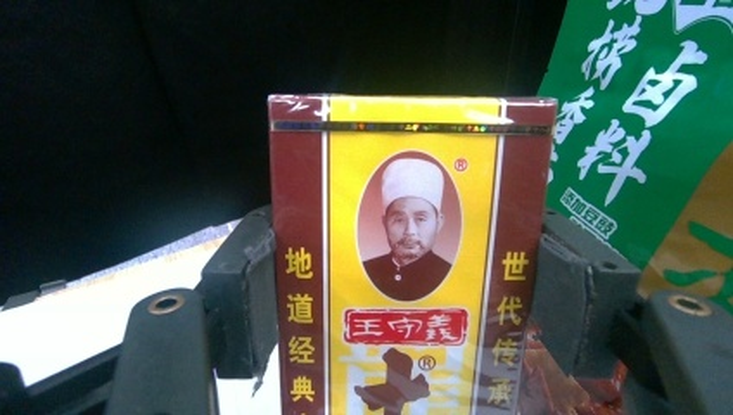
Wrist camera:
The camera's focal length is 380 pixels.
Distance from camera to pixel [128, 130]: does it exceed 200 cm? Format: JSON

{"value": false}

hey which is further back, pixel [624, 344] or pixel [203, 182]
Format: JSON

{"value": "pixel [203, 182]"}

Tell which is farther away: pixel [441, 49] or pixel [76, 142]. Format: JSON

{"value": "pixel [441, 49]"}

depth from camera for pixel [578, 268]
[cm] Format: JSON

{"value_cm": 7.2}

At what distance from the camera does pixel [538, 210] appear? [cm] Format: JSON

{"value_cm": 8.4}

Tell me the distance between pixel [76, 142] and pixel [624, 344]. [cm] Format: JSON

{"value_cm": 113.5}

